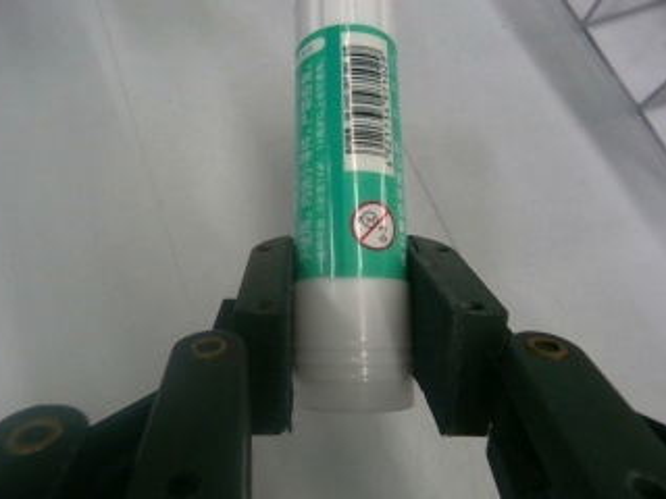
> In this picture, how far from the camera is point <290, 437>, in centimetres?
13.9
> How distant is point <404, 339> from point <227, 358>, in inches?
1.3
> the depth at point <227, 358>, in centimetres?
6.2
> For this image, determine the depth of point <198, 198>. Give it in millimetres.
162
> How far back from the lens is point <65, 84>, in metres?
0.176
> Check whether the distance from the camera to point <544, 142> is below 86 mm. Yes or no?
no
